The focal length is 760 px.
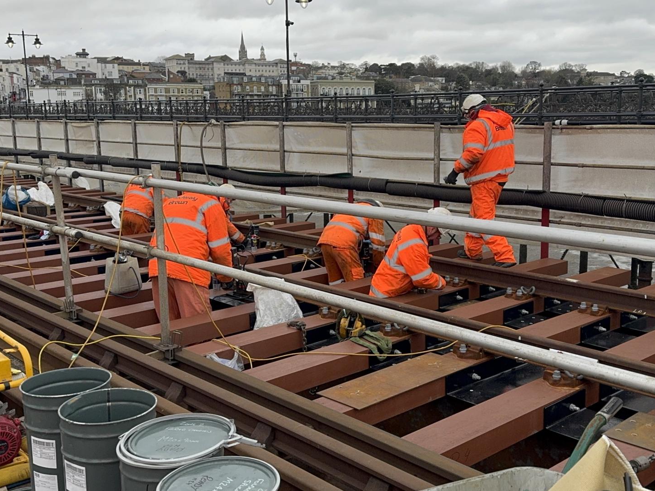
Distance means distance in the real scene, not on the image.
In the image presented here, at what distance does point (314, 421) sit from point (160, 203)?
1760 mm

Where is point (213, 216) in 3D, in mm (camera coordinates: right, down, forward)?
(-989, -254, 6625)

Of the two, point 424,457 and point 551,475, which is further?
point 424,457

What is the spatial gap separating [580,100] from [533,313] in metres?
10.9

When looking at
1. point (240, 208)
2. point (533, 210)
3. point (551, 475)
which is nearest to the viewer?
point (551, 475)

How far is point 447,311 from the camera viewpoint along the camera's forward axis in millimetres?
6925

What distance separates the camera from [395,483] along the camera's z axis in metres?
3.43

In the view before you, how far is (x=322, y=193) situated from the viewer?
50.1 feet

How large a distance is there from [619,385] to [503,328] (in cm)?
284

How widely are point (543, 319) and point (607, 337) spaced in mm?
797

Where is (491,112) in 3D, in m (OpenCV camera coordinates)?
(1.96, -1.60, 9.01)

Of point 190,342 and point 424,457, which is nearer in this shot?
point 424,457

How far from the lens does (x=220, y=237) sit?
21.9ft

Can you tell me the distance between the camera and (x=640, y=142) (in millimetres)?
10015

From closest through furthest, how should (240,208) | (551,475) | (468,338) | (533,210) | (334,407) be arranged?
(551,475) < (468,338) < (334,407) < (533,210) < (240,208)

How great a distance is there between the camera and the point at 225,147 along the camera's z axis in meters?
16.1

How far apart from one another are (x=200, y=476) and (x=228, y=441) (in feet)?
1.05

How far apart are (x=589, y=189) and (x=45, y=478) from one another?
878cm

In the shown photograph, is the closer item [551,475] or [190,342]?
[551,475]

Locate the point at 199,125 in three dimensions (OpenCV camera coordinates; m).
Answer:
(-2.89, -2.71, 17.31)

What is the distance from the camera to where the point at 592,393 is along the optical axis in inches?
191

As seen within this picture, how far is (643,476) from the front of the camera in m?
3.81

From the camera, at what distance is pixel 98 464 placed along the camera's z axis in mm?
3143
